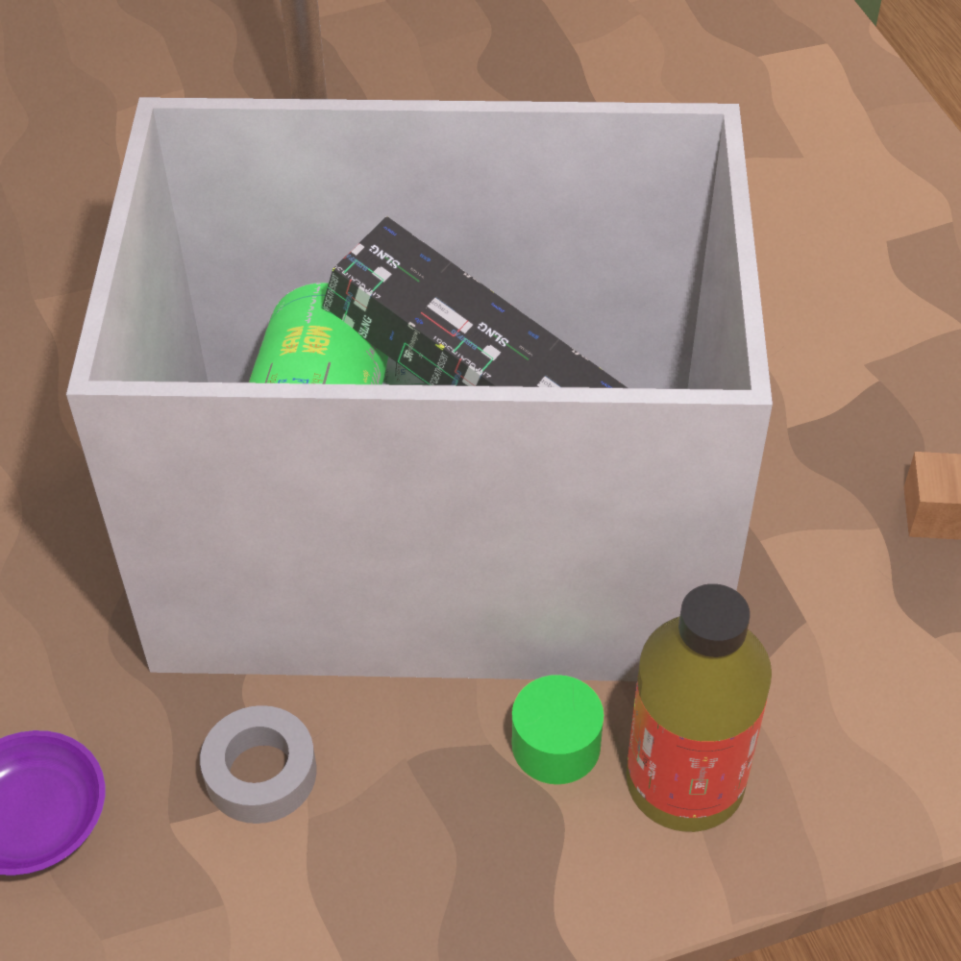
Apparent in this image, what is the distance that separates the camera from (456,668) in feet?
2.855

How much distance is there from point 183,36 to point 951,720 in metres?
0.744

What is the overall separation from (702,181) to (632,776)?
0.305m

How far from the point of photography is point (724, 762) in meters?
0.770

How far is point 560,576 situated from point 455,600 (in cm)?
5.6

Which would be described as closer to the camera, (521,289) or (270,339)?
(270,339)

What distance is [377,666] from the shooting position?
871mm

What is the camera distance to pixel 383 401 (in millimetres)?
708

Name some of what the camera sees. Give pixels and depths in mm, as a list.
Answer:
- bottle (698,712): 739 mm

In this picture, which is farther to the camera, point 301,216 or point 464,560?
point 301,216

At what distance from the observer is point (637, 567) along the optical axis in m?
0.796

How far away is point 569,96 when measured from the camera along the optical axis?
3.874 ft

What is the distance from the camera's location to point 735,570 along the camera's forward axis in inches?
31.34

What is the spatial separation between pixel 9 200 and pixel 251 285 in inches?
11.04

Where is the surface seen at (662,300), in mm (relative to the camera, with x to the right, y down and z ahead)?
(101, -100, 925)

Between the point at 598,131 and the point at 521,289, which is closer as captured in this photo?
the point at 598,131

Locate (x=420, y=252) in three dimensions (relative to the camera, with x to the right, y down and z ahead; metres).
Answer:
(-0.030, -0.116, 0.842)

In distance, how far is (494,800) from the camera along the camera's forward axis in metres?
0.832
